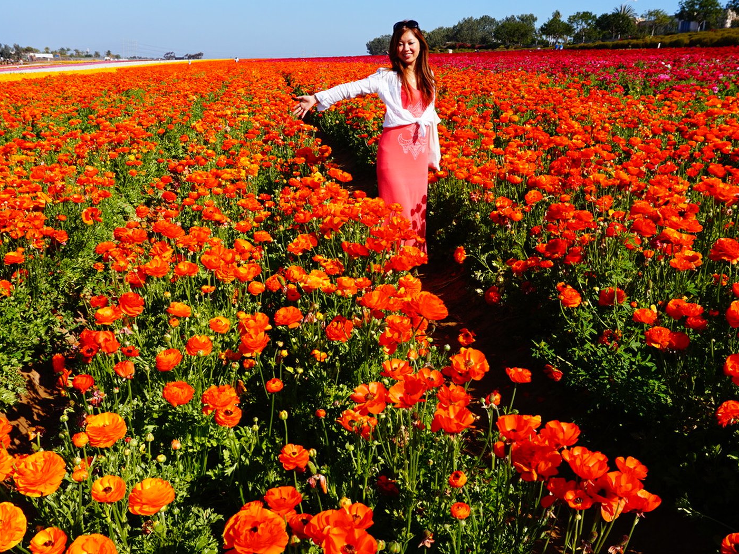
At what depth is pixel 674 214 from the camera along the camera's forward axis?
332cm

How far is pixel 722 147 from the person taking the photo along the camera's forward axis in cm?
495

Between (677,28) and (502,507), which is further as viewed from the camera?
(677,28)

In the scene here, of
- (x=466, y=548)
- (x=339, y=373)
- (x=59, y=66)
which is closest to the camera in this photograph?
(x=466, y=548)

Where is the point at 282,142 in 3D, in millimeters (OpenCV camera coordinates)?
(-1253, -1947, 7900)

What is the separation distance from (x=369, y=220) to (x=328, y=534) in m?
2.31

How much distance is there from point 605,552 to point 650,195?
229 centimetres

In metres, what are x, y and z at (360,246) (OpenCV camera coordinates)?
(-0.05, -0.18, 3.20)

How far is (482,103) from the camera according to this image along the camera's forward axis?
1004 centimetres

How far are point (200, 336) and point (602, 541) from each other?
6.46 feet

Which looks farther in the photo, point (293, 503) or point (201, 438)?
point (201, 438)

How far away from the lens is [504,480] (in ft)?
7.66

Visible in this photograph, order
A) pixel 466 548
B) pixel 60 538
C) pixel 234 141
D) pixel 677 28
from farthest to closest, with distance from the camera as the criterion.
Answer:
pixel 677 28 > pixel 234 141 > pixel 466 548 > pixel 60 538

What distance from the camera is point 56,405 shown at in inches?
137

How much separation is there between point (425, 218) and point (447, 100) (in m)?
4.50

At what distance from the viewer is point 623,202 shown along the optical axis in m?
4.75

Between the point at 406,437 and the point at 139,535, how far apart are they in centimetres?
114

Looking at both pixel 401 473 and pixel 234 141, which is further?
pixel 234 141

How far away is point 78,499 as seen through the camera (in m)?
2.21

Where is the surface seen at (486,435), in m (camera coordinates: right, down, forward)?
(0.69, 0.93, 3.31)

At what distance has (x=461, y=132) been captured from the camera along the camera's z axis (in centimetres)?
591

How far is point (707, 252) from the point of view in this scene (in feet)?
13.5

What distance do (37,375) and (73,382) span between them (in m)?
1.47
